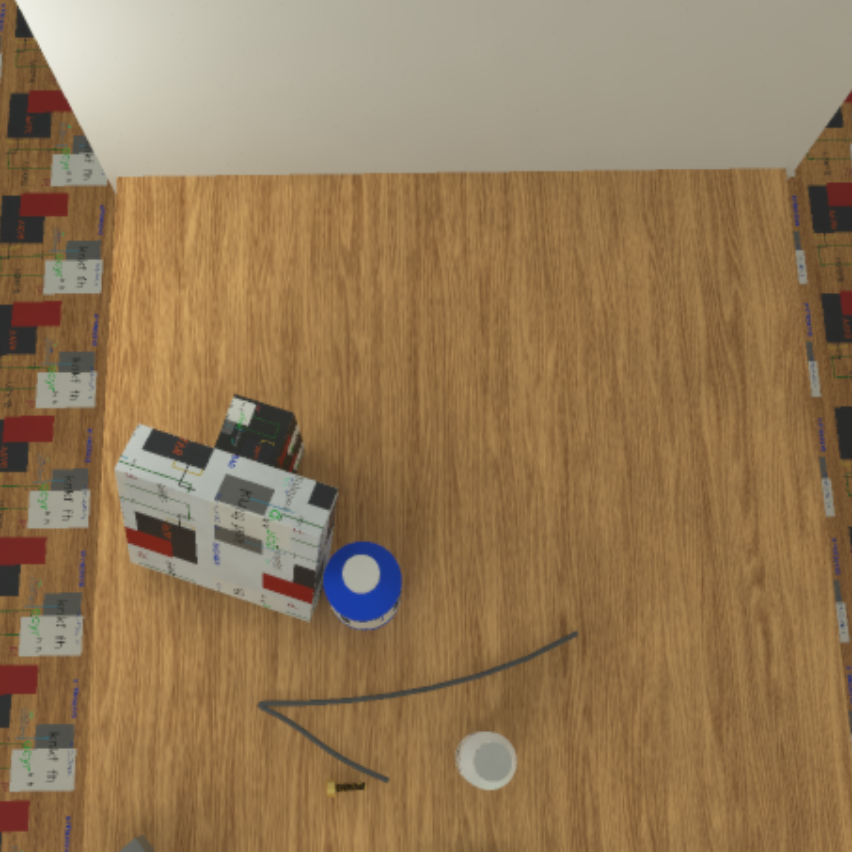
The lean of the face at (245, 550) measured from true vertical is 19 deg.
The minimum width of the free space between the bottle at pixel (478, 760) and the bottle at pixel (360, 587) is 124 mm.
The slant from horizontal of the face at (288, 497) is 19 deg.
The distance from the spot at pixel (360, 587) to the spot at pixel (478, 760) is 165 mm.
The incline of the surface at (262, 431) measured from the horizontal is 0 deg.
